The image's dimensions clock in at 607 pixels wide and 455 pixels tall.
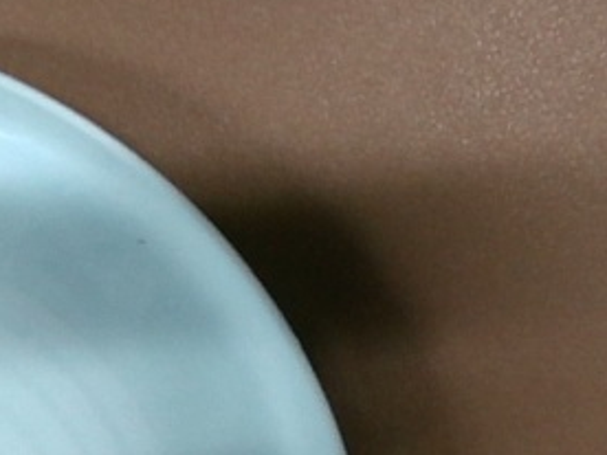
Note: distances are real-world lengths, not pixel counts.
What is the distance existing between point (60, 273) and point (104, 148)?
0.90 inches

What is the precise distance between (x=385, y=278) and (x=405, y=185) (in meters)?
0.016

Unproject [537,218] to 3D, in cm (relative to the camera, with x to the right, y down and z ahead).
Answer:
(4.0, -0.1, 14.1)

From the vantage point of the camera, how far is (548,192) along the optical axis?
140 mm

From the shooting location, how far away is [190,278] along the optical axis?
137 mm

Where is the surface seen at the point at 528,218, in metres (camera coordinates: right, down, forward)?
(0.038, -0.001, 0.142)

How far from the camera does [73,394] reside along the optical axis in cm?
14.4

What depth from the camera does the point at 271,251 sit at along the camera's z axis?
5.84 inches

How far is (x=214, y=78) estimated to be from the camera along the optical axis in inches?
5.74

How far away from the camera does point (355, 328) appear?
14.8 cm

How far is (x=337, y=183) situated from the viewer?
14.5 cm

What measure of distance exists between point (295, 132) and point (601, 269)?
0.057 metres

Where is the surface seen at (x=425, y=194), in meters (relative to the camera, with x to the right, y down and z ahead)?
(0.021, -0.005, 0.144)

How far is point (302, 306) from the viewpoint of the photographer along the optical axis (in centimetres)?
14.9

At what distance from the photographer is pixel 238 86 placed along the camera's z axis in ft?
0.477

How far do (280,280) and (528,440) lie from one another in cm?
5.2

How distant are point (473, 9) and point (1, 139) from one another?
0.077 m

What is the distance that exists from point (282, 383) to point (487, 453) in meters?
0.040
